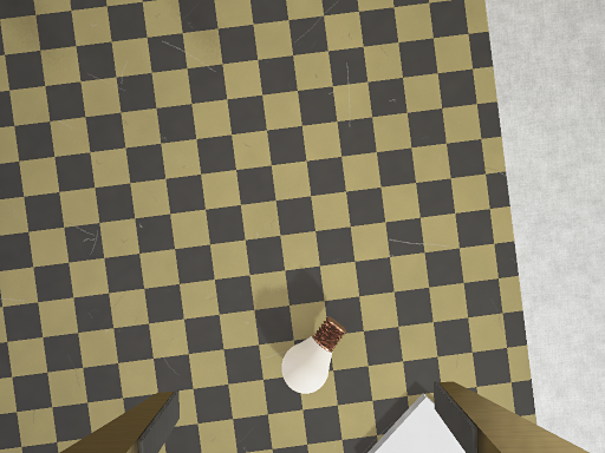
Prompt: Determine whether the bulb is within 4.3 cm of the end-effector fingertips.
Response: no

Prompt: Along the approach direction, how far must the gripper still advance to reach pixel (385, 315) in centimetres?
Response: 9.9 cm

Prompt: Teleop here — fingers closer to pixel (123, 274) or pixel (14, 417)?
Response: pixel (123, 274)

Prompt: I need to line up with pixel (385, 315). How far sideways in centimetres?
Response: 4.9 cm right

